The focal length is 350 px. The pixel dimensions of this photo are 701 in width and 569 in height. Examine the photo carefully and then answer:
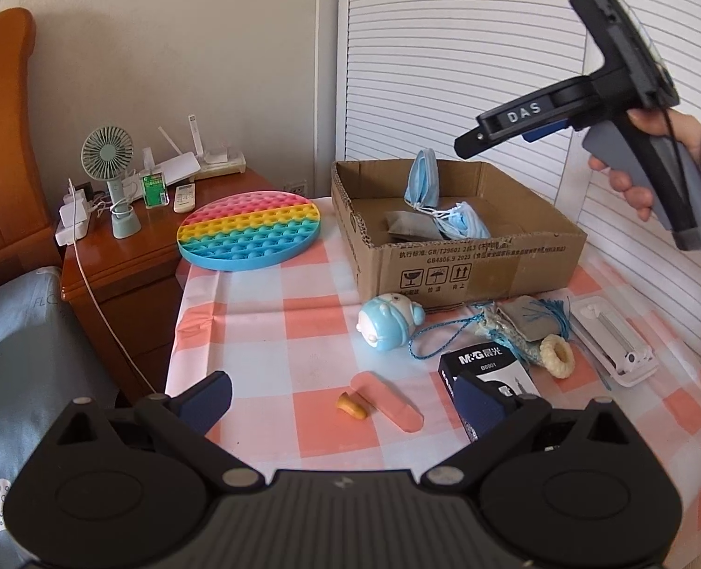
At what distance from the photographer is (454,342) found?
0.990 ft

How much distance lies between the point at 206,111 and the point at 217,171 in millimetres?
211

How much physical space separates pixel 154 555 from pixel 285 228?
418mm

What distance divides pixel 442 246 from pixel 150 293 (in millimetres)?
498

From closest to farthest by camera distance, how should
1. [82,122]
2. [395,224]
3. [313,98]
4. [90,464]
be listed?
[90,464] < [395,224] < [82,122] < [313,98]

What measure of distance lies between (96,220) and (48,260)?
0.144 metres

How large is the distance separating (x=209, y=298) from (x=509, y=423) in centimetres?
32.0

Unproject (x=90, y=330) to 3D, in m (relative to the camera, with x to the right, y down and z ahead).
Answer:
(-0.462, 0.080, 0.488)

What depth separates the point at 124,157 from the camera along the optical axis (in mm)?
503

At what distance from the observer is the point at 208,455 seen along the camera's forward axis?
6.4cm

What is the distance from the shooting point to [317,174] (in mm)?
1128

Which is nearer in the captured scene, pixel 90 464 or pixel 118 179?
pixel 90 464

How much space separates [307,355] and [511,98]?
608 mm

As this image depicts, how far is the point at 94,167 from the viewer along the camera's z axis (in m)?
0.466

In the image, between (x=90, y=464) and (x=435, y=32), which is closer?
(x=90, y=464)

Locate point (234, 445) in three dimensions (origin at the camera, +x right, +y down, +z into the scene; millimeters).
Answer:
(-81, 113, 216)

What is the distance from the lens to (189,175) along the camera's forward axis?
2.362 feet

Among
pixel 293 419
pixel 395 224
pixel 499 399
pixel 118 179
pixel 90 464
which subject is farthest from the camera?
pixel 118 179

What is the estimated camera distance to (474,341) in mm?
302

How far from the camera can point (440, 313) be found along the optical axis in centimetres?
33.1

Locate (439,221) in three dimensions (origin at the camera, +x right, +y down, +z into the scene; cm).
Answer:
(11.0, -7.8, 41.6)

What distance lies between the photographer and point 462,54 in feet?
1.937

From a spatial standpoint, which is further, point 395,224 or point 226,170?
point 226,170
